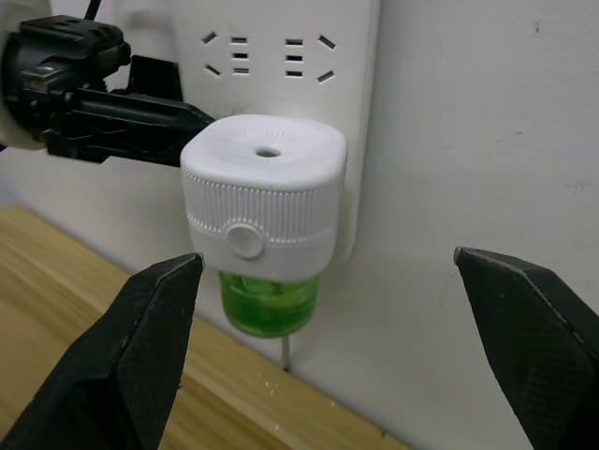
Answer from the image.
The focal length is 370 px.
**Depth reading at the spot at pixel (256, 392) in inches? Return JSON.**
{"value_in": 13.7}

**I want the one farther from the camera, the mosquito repellent heater seen at (263, 189) or the spot at pixel (149, 433). Return JSON.**
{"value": "mosquito repellent heater seen at (263, 189)"}

**What's the difference between how far the spot at pixel (13, 126) is and how far the spot at pixel (262, 185) is from the camera in inches? Return JSON.**
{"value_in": 1.6}

